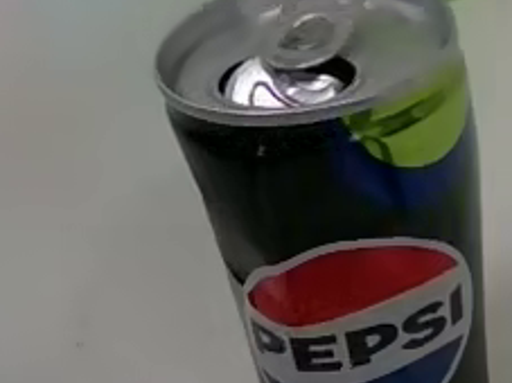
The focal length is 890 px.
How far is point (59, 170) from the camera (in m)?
0.32
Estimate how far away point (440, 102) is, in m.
0.14
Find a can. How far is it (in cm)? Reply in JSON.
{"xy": [337, 161], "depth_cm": 13.3}
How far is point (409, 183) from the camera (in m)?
0.14
